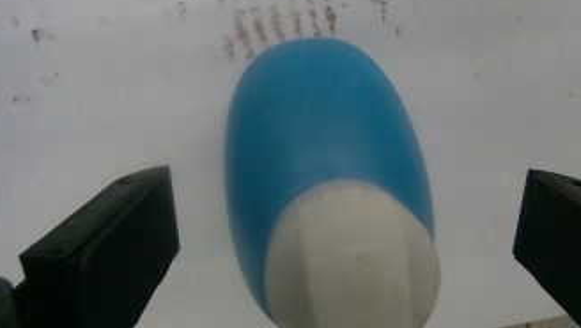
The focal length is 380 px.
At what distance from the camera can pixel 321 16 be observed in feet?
0.787

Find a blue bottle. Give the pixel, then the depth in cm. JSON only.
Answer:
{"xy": [330, 149], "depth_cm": 8.2}

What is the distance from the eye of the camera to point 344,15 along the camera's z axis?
24.0cm

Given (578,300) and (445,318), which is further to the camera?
(445,318)

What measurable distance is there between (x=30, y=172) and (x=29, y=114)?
1.49 inches

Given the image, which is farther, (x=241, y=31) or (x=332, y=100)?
(x=241, y=31)

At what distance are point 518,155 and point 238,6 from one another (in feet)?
0.698

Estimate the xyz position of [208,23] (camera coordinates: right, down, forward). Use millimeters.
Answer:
(-51, -87, 239)

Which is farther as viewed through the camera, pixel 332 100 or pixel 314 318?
pixel 332 100

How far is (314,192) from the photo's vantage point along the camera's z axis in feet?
0.247

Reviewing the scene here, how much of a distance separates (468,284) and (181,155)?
8.80 inches

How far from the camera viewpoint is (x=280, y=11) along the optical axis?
0.239m

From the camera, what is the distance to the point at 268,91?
3.66 inches

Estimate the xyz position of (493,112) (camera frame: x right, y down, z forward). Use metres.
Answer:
(0.138, -0.035, 0.253)

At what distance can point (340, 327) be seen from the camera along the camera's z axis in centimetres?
6.1

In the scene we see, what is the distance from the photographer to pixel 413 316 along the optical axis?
63 millimetres

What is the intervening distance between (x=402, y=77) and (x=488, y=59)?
0.058 metres

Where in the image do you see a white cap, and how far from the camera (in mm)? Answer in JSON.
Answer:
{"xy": [353, 272], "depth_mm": 62}

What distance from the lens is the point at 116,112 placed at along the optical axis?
0.811 feet
